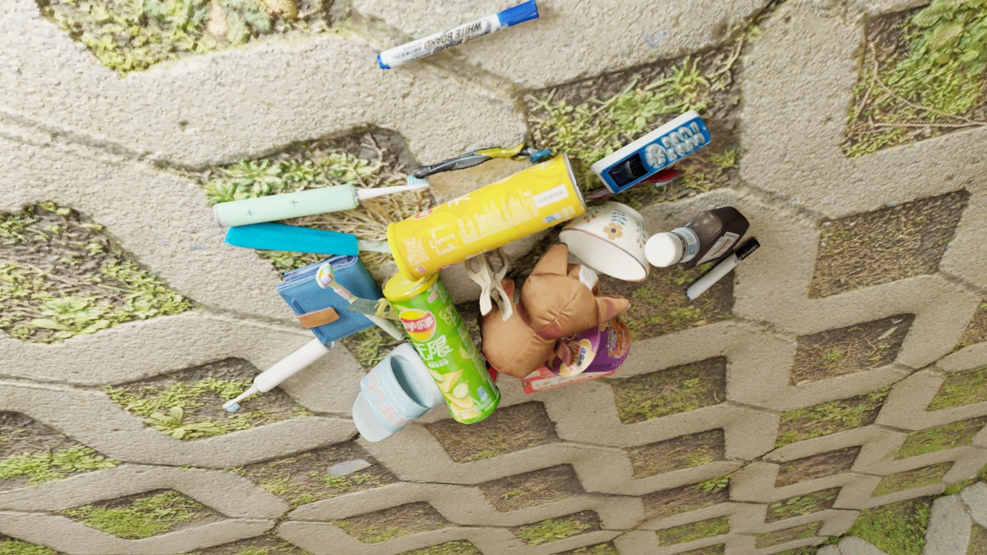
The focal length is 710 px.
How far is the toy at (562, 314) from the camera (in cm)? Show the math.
Edge pixels: (481, 350), (596, 274)
Real size across the view ≈ 17.5 cm
Size in pixels = √((596 - 481)² + (350 - 274)²) = 138 px
Distance = focal length · real size / size in pixels = 710 · 17.5 / 138 = 90.0 cm
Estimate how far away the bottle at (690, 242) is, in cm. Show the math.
Edge pixels: (650, 263), (747, 219)
Real size across the view ≈ 12.4 cm
Size in pixels = √((747 - 650)² + (263 - 219)²) = 107 px
Distance = focal length · real size / size in pixels = 710 · 12.4 / 107 = 82.3 cm
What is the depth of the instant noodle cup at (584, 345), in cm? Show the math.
Edge pixels: (546, 366), (629, 333)
Real size across the view ≈ 12.6 cm
Size in pixels = √((629 - 546)² + (366 - 333)²) = 89 px
Distance = focal length · real size / size in pixels = 710 · 12.6 / 89 = 100.5 cm
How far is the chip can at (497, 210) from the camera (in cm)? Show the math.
Edge pixels: (392, 254), (576, 182)
Real size across the view ≈ 21.6 cm
Size in pixels = √((576 - 392)² + (254 - 182)²) = 198 px
Distance = focal length · real size / size in pixels = 710 · 21.6 / 198 = 77.5 cm
